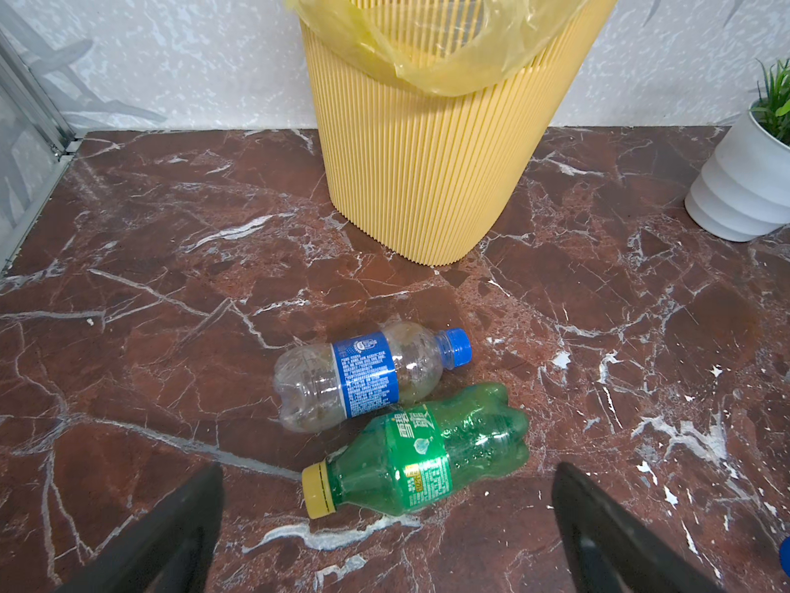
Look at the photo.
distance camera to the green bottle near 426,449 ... 21 cm
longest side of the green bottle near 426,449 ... 16 cm
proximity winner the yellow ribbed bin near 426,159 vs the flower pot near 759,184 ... The yellow ribbed bin
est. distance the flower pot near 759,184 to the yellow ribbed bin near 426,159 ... 39 cm
